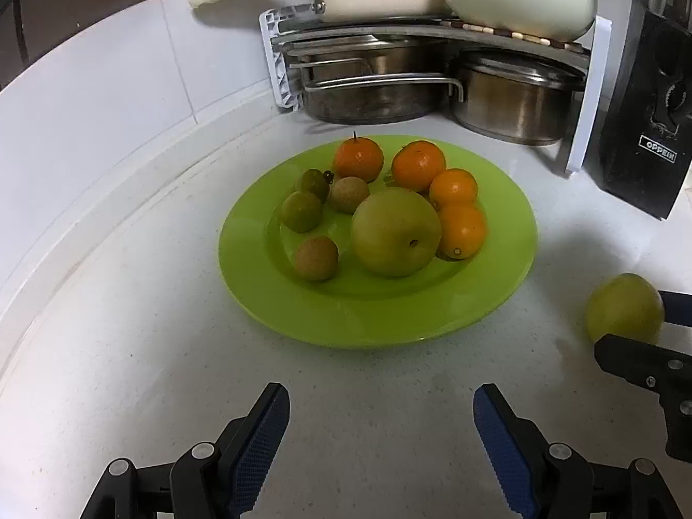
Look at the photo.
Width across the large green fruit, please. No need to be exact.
It measures about 5 cm.

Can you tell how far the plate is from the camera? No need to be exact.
Approximately 18 cm.

